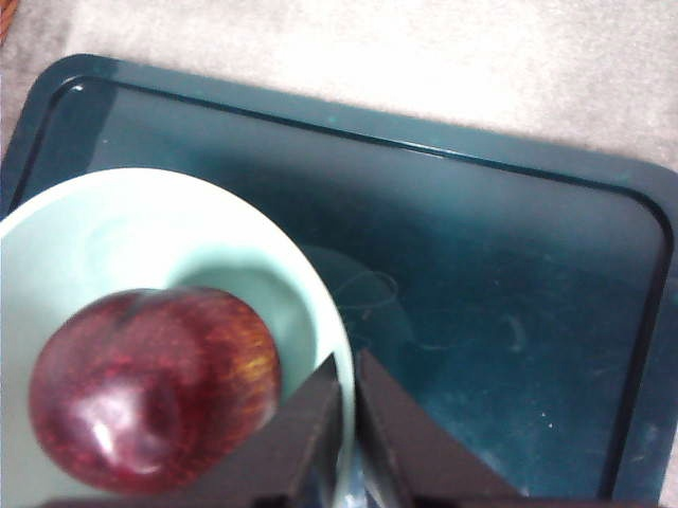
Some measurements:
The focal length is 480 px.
* **point (650, 221) z distance from camera (cm):** 14.8
* **point (248, 400) compared to point (338, 130), nearer:** point (248, 400)
* **point (277, 218) camera depth (cm):** 17.7
* **point (355, 207) depth (cm):** 17.1
* **point (385, 161) distance from viewpoint (cm):** 17.1
